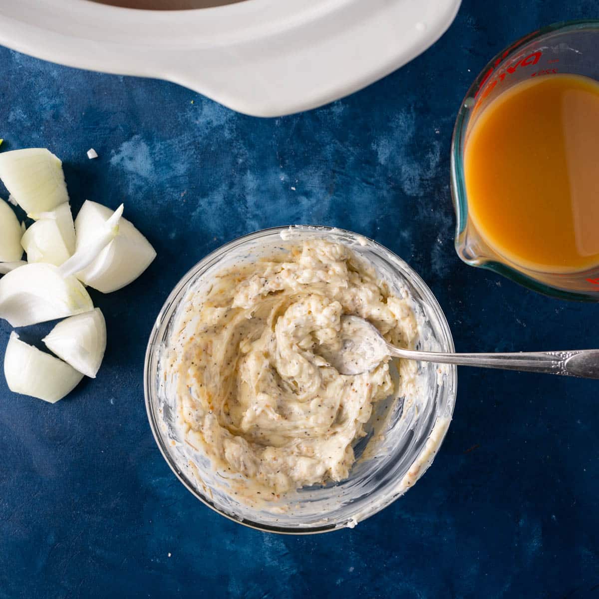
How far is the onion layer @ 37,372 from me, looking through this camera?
0.432 m

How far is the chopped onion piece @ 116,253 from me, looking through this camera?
0.422 m

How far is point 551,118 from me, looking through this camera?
0.404 m

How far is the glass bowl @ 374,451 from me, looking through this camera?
0.437 m

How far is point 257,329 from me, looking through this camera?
0.438 m

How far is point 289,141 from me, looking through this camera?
0.435 m

